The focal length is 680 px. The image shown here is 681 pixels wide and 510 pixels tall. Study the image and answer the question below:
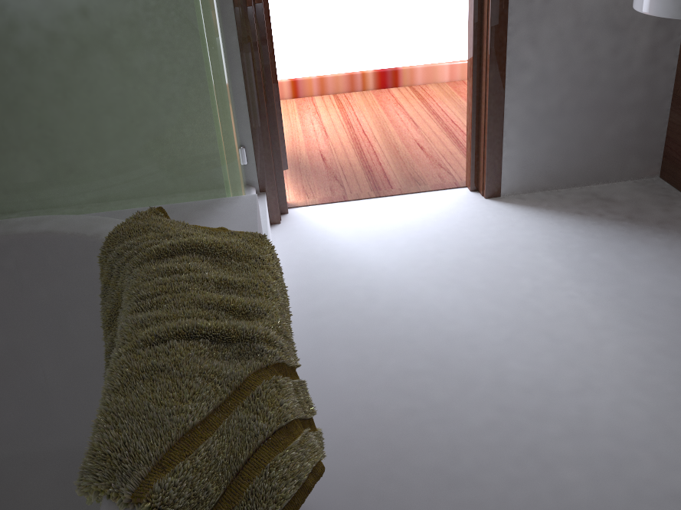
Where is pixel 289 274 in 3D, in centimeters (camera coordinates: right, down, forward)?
(-16, 6, 211)

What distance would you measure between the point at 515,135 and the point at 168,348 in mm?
1760

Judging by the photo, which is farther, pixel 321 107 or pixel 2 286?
pixel 321 107

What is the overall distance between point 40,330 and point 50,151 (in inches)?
15.1

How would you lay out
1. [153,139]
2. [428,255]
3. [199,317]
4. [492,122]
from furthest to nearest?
[492,122], [428,255], [153,139], [199,317]

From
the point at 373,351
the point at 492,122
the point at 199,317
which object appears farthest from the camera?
the point at 492,122

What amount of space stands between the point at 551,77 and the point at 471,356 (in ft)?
3.65

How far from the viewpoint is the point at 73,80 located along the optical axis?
1.39 m

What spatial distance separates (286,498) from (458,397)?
2.83 ft

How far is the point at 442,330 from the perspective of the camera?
1.80m

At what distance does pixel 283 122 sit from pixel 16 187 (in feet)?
6.76

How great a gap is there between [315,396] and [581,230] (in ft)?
3.67

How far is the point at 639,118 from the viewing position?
7.89ft

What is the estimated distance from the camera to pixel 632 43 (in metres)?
2.27

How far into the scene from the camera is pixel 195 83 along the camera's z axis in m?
1.42

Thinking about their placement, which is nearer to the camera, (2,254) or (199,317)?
(199,317)

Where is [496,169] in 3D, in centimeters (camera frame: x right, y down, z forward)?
(56, -31, 243)

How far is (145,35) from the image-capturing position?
1363mm

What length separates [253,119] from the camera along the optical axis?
87.9 inches

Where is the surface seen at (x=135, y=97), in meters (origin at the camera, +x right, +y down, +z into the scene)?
(-0.43, -0.33, 1.42)

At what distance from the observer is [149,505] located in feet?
2.32

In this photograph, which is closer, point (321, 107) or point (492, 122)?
point (492, 122)

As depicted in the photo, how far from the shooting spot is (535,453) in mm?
1402
